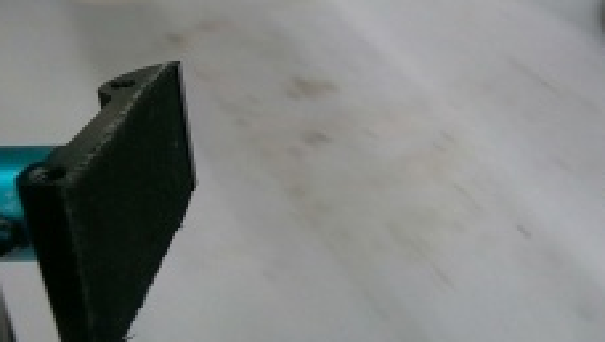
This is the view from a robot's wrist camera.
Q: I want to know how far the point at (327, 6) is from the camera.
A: 11.3in
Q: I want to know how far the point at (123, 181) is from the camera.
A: 3.4in
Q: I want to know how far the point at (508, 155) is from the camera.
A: 8.2in
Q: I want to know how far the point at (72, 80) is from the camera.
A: 10.2in
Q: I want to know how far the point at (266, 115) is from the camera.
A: 9.3in
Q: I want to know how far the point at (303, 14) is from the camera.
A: 11.2in
